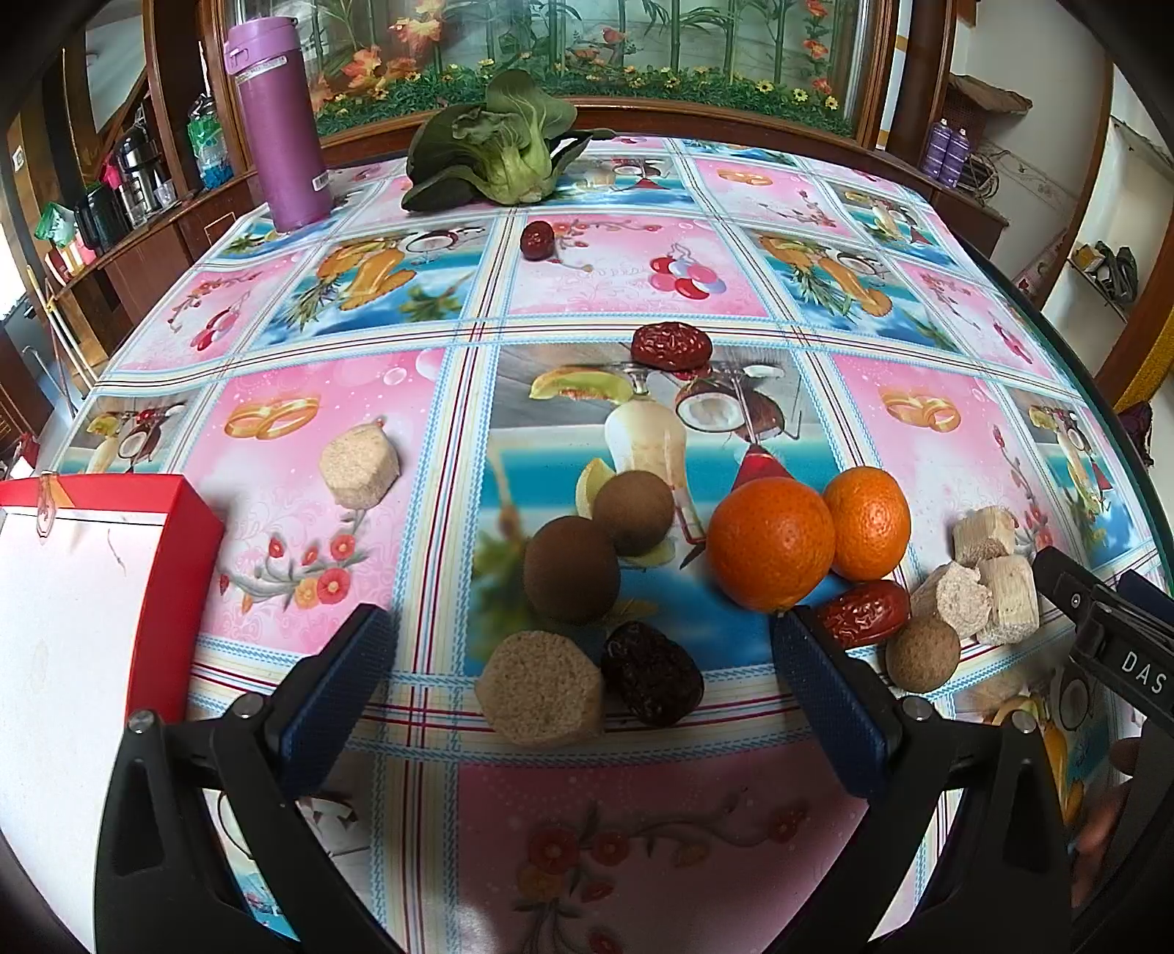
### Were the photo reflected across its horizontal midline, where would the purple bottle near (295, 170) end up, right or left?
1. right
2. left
2

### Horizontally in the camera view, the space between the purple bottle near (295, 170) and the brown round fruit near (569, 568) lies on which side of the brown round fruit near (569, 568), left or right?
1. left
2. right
1

